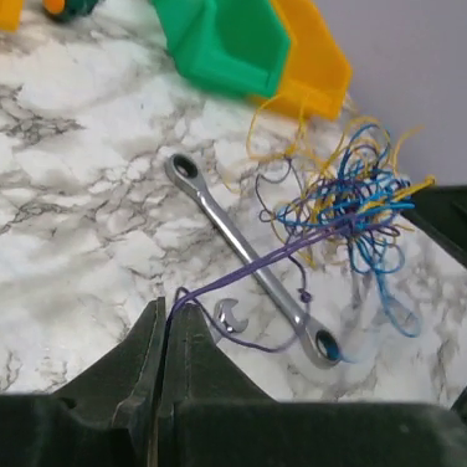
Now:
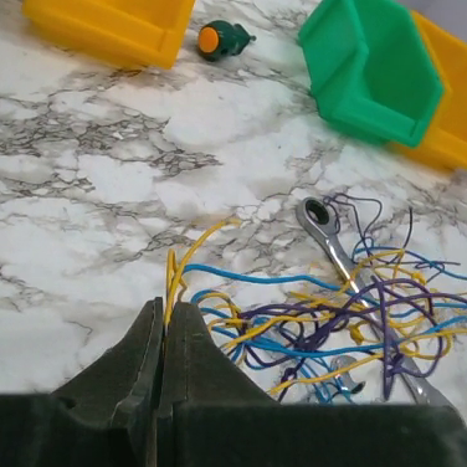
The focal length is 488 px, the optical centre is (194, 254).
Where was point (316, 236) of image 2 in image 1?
[187, 190]
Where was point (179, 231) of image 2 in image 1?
[47, 199]
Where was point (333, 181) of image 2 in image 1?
[198, 137]
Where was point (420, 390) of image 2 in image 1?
[297, 319]
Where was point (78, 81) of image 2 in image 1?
out of view
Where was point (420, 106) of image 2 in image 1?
[271, 58]
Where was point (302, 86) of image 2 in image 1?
[158, 45]
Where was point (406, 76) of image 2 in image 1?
[256, 30]
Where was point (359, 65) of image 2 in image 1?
[209, 20]
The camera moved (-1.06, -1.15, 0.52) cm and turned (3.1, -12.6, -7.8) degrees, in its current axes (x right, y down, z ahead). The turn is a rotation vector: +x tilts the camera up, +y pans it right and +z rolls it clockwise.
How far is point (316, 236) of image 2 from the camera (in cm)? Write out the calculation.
Match in image 1: (187, 190)
Lens distortion: small
With the camera's turn undone = (187, 190) rotated by (-3.1, 12.6, 7.8) degrees = (302, 223)
Parallax in x = 302 − 316 = -14 px
Pixels from centre = 302 − 194 = 108 px
Depth = (focal length × move right − pixels from centre × move ahead) / parallax = (488 × (-1.06) − 108 × 0.52) / (-14) = (-517.28 − 56.16) / (-14) = -573.44 / (-14) = 41.0 cm
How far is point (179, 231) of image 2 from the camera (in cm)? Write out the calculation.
Match in image 1: (47, 199)
Lens distortion: small
With the camera's turn undone = (47, 199) rotated by (-3.1, 12.6, 7.8) degrees = (165, 216)
Parallax in y = 216 − 231 = -15 px
Pixels from centre = 216 − 254 = -38 px
Depth = (focal length × move down − pixels from centre × move ahead) / parallax = (488 × (-1.15) − (-38) × 0.52) / (-15) = (-561.2 − (-19.76)) / (-15) = -541.44 / (-15) = 36.1 cm
